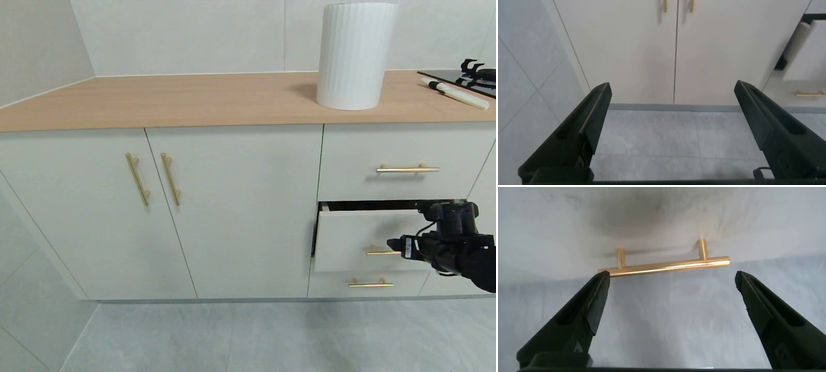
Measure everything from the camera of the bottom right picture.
Which is farther from the spot the photo was taken from, the spot at pixel (742, 336) or the spot at pixel (545, 206)?
A: the spot at pixel (742, 336) B: the spot at pixel (545, 206)
A

The spot at pixel (701, 297) — depth?
A: 126.2 centimeters B: 63.6 centimeters
B

If you measured from the camera, how much farther would the spot at pixel (769, 251) be than the spot at pixel (729, 195)?
A: 40.1 centimeters B: 24.6 centimeters C: 9.3 centimeters D: 15.1 centimeters
B

Quick one: depth of the spot at pixel (547, 250)?
A: 28.8 centimeters B: 18.3 centimeters C: 45.2 centimeters
A

Length of the straight line joining the spot at pixel (769, 251) and the spot at pixel (619, 347)?
A: 126.2 centimeters B: 270.9 centimeters C: 58.8 centimeters
C

